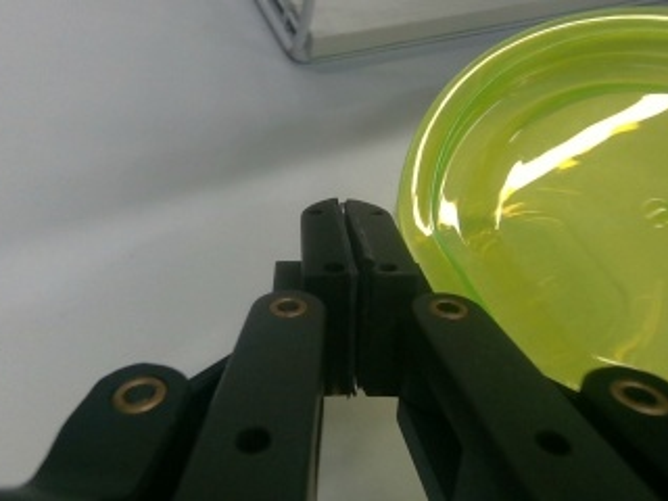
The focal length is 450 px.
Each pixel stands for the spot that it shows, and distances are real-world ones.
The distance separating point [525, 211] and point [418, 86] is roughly 7.5 cm.
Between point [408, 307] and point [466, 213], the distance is 7.6 cm.
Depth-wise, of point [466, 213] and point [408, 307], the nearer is point [408, 307].
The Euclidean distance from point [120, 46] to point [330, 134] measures 8.8 cm.
